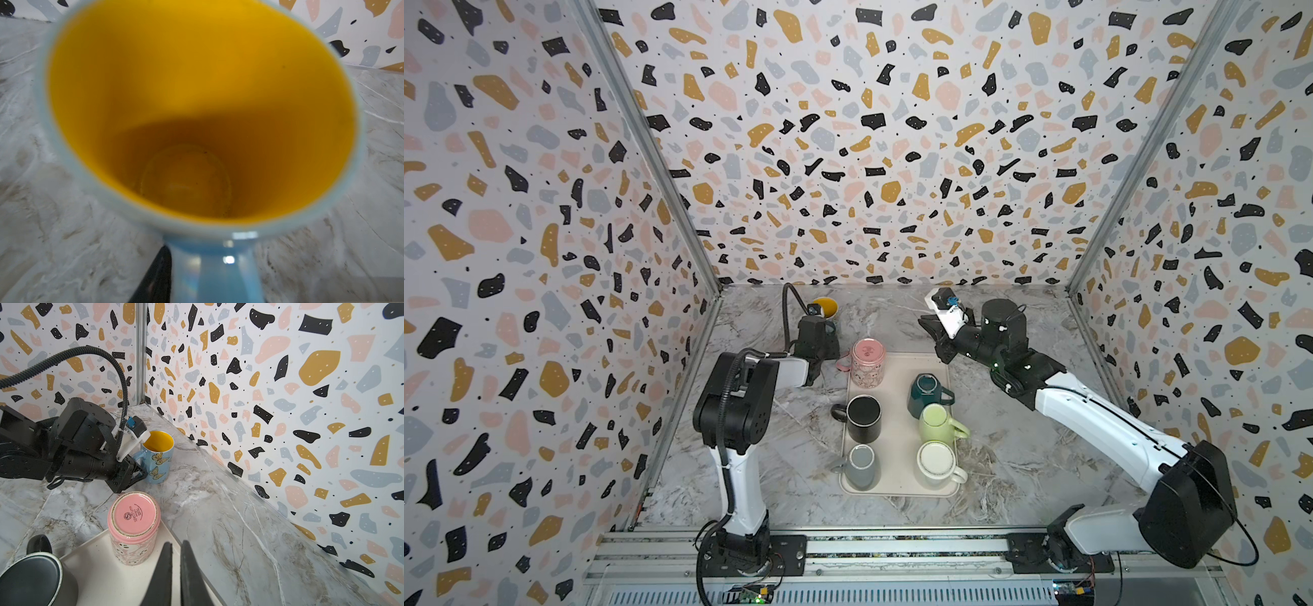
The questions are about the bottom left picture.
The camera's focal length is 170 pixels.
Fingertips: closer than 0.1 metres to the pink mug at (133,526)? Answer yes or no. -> No
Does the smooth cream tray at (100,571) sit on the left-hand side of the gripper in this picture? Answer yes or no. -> Yes
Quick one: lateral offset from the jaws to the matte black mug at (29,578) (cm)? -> Left by 19.0 centimetres
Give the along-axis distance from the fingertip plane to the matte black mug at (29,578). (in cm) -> 7.0 centimetres
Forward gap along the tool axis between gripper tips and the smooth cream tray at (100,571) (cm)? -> 13.0 centimetres
